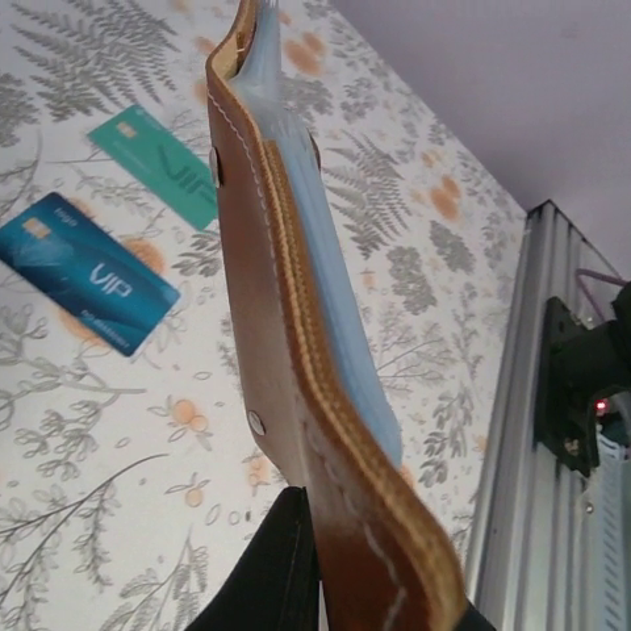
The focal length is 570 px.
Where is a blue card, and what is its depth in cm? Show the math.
Position in the image: (51, 243)
Endpoints: (17, 217), (155, 327)
Span in pixels = √((155 − 17)² + (327 − 217)²) = 176 px
True span ≈ 8.5 cm
Distance from the camera = focal length × true span / span in pixels = 570 × 8.5 / 176 = 27.5 cm
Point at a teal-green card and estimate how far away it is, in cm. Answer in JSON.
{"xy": [133, 137], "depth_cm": 35.1}
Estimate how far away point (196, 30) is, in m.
0.448
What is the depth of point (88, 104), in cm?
34.2
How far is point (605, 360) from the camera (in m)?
0.493
